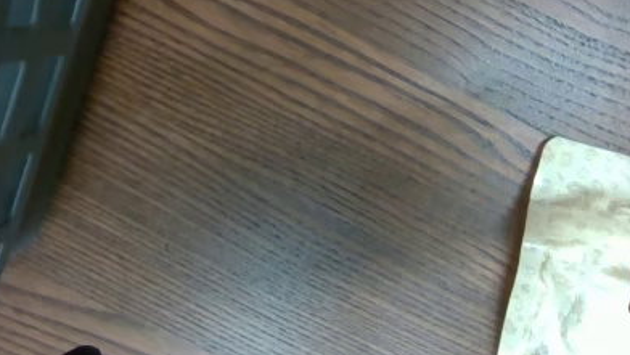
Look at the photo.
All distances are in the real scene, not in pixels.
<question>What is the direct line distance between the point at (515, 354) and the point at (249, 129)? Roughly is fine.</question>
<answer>15 centimeters</answer>
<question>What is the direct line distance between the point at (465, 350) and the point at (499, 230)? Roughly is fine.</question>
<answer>6 centimeters</answer>
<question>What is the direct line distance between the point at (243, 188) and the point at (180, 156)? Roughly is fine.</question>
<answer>3 centimeters</answer>
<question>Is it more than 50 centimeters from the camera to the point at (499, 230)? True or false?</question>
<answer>false</answer>
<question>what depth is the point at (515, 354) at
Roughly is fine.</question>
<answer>About 21 centimeters from the camera.</answer>
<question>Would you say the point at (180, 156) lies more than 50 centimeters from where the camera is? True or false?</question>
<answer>false</answer>
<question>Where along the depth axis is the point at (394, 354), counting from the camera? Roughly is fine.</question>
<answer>Looks like 24 centimeters.</answer>
